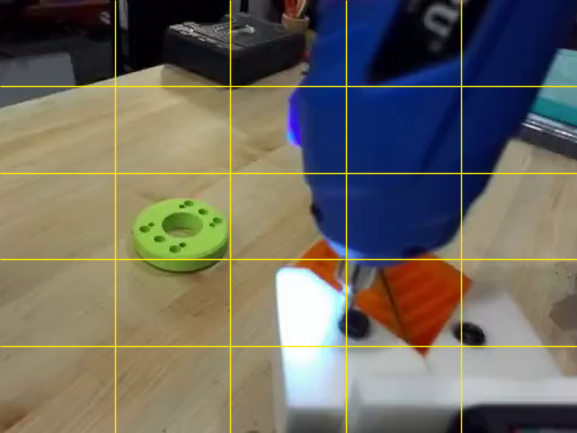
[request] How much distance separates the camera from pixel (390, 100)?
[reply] I'd say 7.6 cm.
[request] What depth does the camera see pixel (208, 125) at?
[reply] Looks like 61.4 cm.
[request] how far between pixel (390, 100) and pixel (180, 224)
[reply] It comes to 36.9 cm.
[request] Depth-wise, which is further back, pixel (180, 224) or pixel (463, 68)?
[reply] Pixel (180, 224) is the more distant one.
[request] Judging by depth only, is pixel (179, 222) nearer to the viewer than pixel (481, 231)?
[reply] Yes.
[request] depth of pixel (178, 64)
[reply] Its depth is about 76.8 cm.
